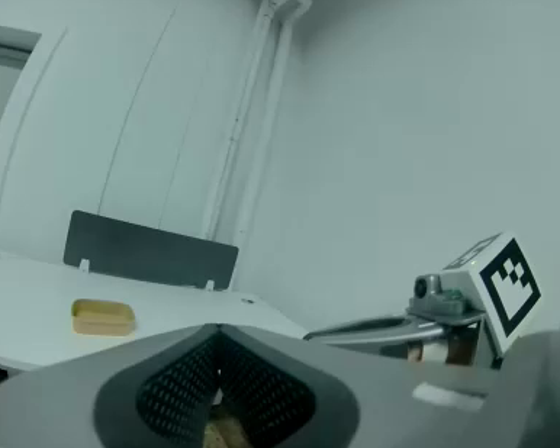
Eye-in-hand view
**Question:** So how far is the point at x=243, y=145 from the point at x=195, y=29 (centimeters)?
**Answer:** Roughly 78.3cm.

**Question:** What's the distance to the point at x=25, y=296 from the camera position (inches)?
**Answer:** Roughly 12.9in.

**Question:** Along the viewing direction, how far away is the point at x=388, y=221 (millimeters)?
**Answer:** Roughly 866mm.

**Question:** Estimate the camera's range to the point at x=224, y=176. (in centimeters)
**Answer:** Roughly 108.5cm.

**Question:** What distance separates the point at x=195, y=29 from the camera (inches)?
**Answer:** Roughly 37.8in.

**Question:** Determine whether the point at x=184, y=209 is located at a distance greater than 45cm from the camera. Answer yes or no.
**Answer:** Yes.

